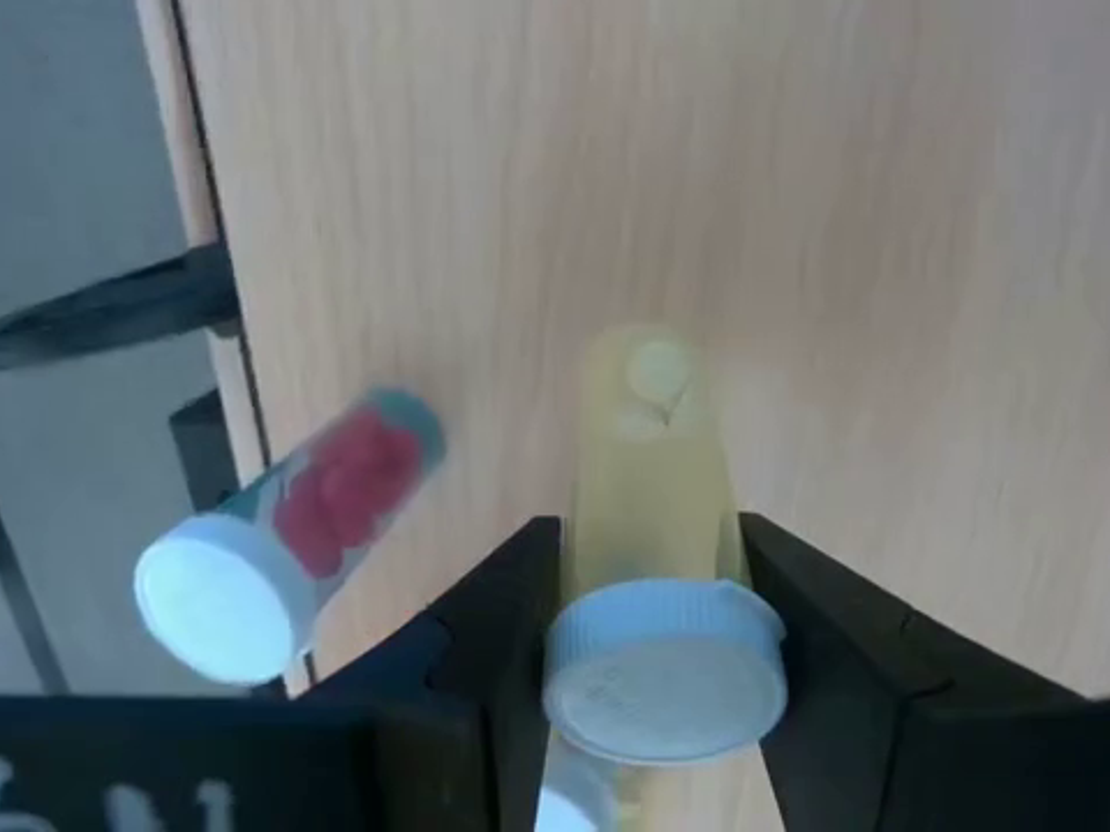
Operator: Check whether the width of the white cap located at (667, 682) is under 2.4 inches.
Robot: yes
